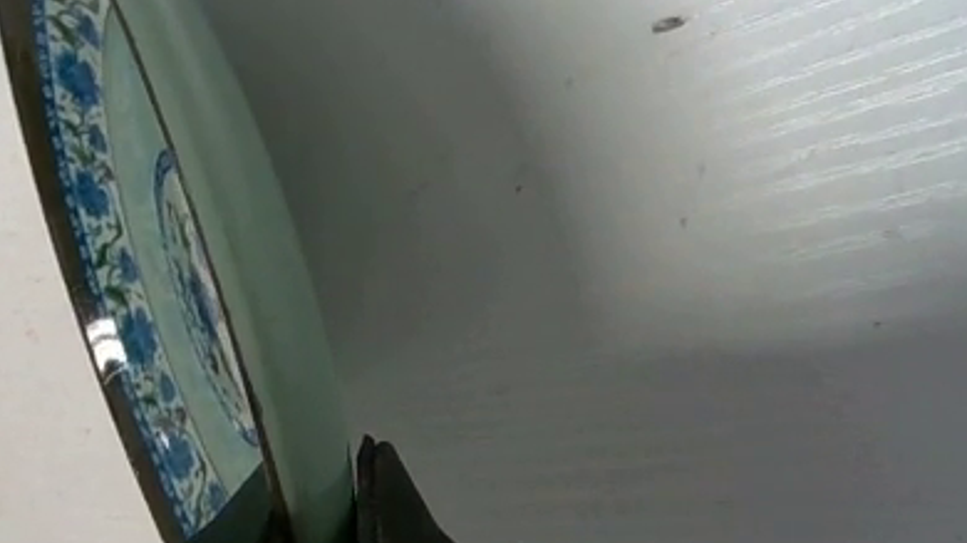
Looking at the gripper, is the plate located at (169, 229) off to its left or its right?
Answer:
left
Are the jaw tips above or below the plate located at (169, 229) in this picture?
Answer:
below
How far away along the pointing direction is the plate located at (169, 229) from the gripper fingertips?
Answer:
5.3 cm
